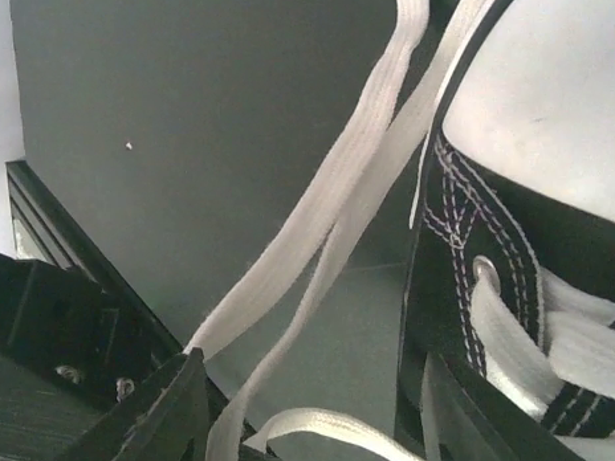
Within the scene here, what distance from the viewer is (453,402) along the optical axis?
0.247ft

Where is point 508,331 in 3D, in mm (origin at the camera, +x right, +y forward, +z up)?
(38, 99, -19)

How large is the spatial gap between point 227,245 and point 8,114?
445 mm

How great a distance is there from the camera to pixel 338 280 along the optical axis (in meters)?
0.205

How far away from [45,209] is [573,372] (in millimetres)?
507

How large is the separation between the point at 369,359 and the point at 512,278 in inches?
4.30

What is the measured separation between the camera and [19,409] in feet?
0.333

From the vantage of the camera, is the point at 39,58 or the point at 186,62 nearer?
the point at 186,62

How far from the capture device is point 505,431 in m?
0.063

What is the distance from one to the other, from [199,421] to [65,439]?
3.0 centimetres

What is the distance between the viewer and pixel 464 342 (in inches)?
4.93

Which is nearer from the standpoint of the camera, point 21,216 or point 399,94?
point 399,94

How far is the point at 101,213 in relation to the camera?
392mm

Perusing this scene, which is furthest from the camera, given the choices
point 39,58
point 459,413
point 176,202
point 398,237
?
point 39,58

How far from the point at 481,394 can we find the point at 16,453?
0.278 ft

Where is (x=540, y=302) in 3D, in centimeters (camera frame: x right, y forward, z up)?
(4.3, 9.6, -1.3)

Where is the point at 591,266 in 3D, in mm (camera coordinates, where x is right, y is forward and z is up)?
(49, 89, -6)

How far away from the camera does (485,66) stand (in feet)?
0.333

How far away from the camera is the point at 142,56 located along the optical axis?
285 millimetres

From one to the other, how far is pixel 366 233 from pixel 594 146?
0.108 meters

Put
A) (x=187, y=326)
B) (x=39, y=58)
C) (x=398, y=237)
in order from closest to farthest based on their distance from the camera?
(x=398, y=237)
(x=187, y=326)
(x=39, y=58)

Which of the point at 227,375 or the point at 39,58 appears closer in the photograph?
the point at 227,375

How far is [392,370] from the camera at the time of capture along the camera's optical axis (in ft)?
0.636
